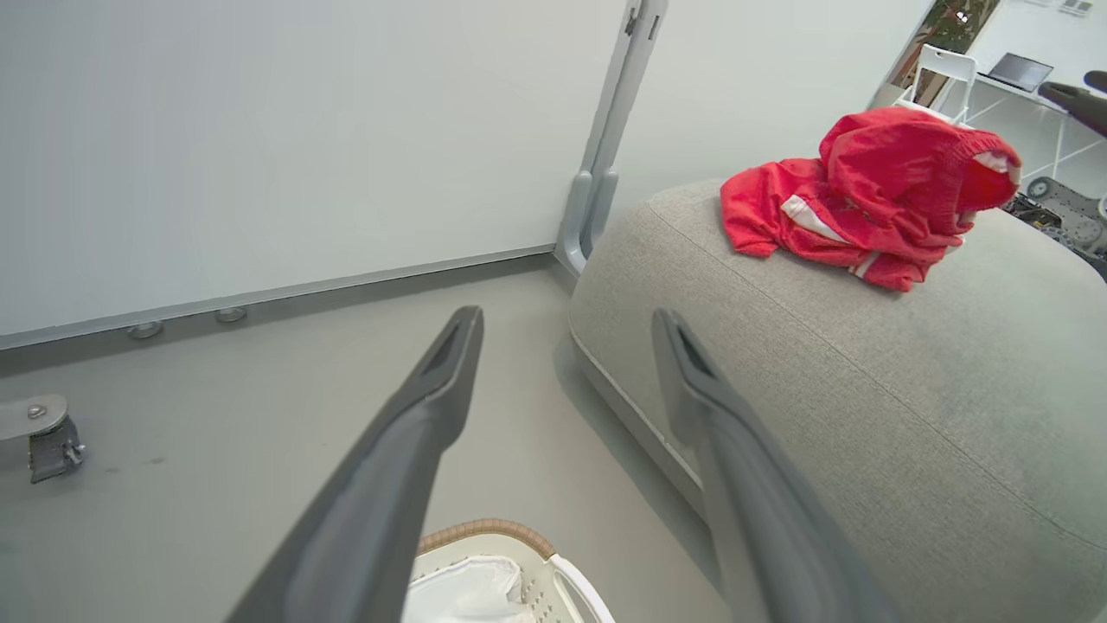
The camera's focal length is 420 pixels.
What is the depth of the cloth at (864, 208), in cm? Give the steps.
Real size ≈ 15.4 cm
Endpoints: (850, 268), (888, 108)
Size in the image = √((888 - 850)² + (268 - 108)²) = 164 px
Depth = focal length · real size / size in the image = 420 · 15.4 / 164 = 39.4 cm
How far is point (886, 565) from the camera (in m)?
0.326
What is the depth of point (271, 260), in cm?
55.4
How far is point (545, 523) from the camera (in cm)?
50.4
